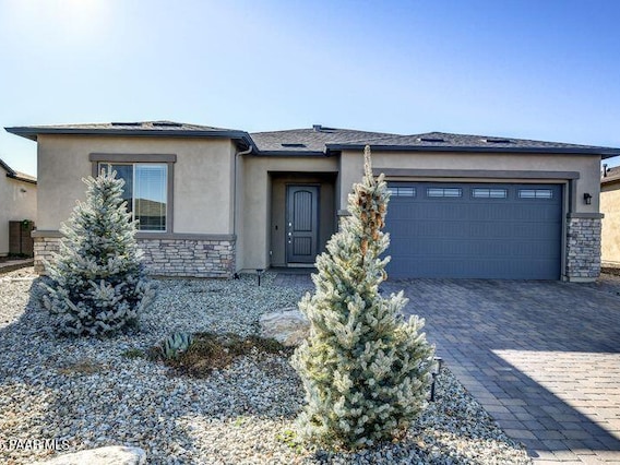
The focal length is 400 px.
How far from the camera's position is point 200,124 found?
10.4m

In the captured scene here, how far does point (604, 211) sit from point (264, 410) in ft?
59.0

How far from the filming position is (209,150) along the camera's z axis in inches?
364

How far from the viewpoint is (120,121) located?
10.7m

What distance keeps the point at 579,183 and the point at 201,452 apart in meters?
10.7

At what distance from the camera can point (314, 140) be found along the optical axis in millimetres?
12522

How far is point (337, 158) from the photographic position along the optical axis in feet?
35.1

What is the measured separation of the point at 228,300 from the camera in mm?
7071

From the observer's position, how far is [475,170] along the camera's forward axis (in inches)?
393

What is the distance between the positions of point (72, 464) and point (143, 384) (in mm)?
1425

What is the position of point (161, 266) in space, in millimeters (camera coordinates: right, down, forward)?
(-3464, 798, 9326)

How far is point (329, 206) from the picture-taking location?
39.6 feet

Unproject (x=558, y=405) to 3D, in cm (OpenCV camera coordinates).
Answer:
(209, 146, 335)

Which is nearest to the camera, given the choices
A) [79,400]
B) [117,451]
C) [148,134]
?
[117,451]

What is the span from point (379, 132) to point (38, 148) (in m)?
10.7

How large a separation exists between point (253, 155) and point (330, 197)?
267 centimetres

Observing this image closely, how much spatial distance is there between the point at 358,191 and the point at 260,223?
8833 millimetres

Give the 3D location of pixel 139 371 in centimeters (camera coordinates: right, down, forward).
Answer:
(-158, 128, 370)

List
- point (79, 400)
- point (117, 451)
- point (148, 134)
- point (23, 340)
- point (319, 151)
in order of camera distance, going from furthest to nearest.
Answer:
point (319, 151), point (148, 134), point (23, 340), point (79, 400), point (117, 451)

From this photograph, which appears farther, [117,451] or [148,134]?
[148,134]

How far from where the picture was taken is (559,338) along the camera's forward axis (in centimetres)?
527

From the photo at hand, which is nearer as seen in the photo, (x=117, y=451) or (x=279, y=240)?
(x=117, y=451)
